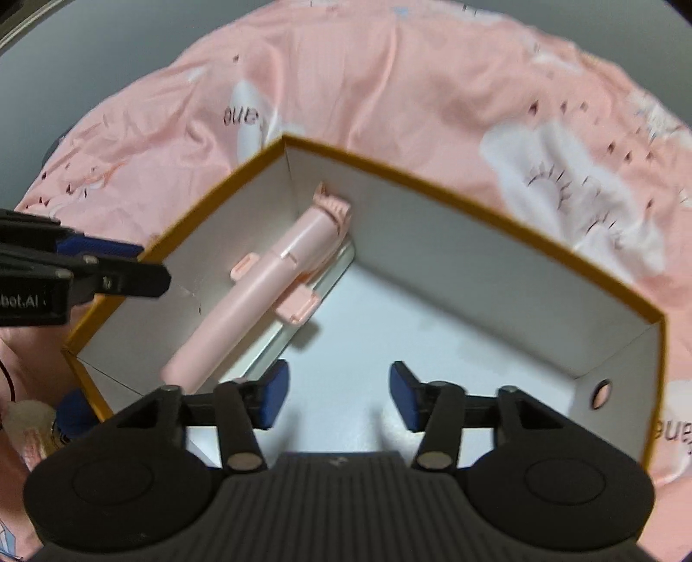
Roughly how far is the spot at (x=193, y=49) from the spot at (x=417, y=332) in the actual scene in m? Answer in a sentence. The direct distance between the spot at (x=193, y=49) and the spot at (x=417, y=332) works out to 0.703m.
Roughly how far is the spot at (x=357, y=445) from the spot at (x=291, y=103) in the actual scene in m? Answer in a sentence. The direct distance between the spot at (x=357, y=445) and the spot at (x=291, y=103) works out to 0.323m.
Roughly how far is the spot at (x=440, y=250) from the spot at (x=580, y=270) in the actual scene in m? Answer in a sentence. The direct distance between the spot at (x=440, y=250) and the spot at (x=580, y=270) works out to 0.096m.
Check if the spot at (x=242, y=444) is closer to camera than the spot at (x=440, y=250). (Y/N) Y
